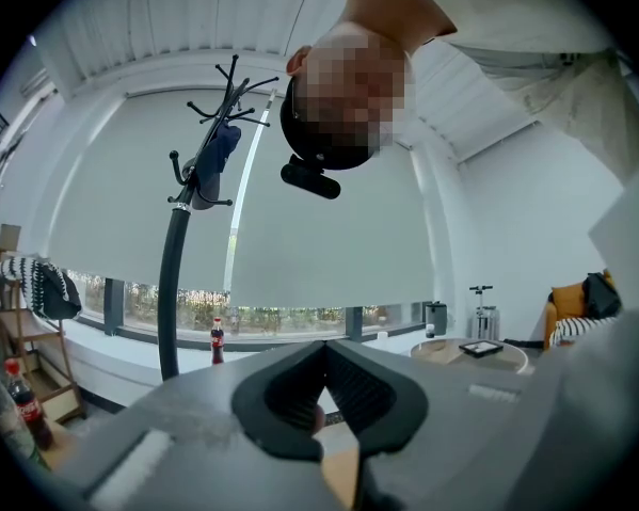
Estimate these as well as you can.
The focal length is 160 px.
Estimate how far from the lens the surface at (456, 233) is.
It's 136.8 cm away.

Of the two, the surface at (240, 275) and the surface at (422, 324), which one is farther back?
the surface at (422, 324)

I want to know how far the surface at (422, 324) is from the surface at (384, 275).
It's about 80.4 cm.

Could you estimate how far the surface at (425, 224) is from the camera?
Roughly 148.8 cm.

Work out how far the surface at (379, 283) is from the camera's viewpoint.
113.8 cm, roughly.

Estimate the distance that separates the surface at (240, 275) and the surface at (425, 224).
Approximately 172.5 cm.

Determine whether the surface at (384, 275) is located at a distance greater than 70 cm from the camera.
Yes

How far is the surface at (253, 177) from me, looking through this camera?
The camera is 95.6 cm from the surface at (253, 177).

